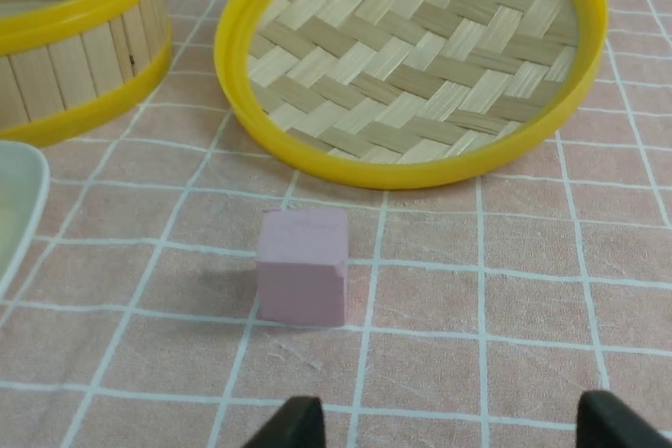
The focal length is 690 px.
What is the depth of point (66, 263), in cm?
30.4
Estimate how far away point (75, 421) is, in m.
0.247
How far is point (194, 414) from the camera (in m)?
0.252
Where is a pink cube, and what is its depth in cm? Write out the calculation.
Position in the image: (304, 236)
Edge pixels: (300, 325), (303, 209)
Size in pixels = √((303 − 300)² + (325 − 209)²) = 116 px
Real size ≈ 4.8 cm
Distance from the camera = focal length × real size / size in pixels = 690 × 4.8 / 116 = 28.6 cm
